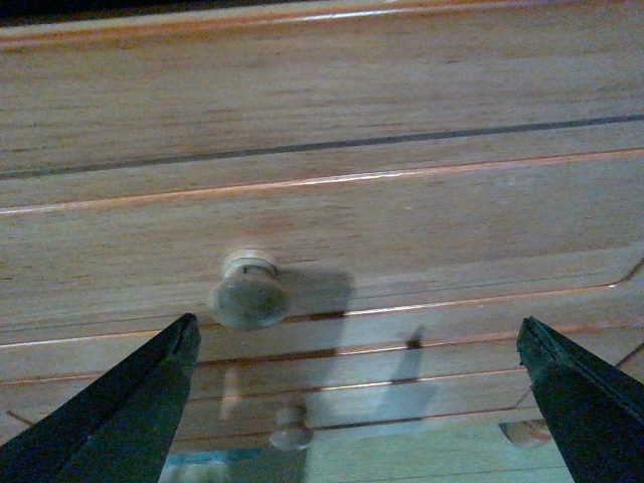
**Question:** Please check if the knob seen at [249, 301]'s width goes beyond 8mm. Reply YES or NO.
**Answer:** YES

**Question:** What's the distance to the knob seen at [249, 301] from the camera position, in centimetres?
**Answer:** Approximately 11.4cm.

